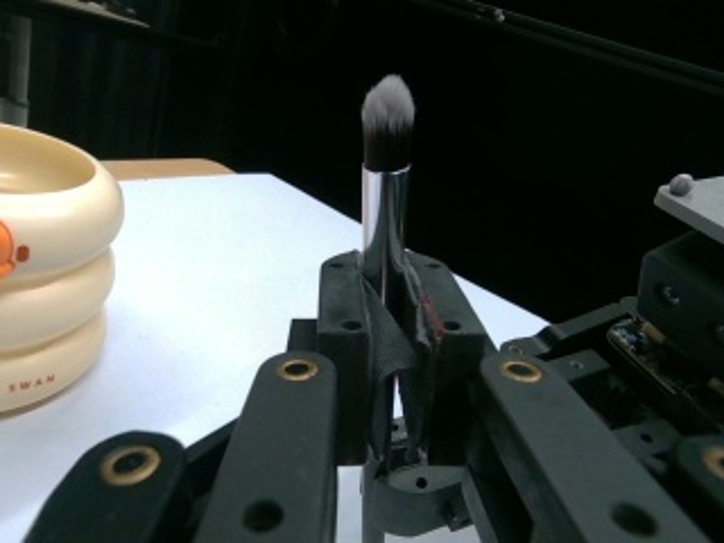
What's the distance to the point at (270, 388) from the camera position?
0.067m.
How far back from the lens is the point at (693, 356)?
0.158m.
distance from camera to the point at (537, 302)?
1.205m.
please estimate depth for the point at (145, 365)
0.254m.
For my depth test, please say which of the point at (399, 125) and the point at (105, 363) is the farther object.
The point at (105, 363).
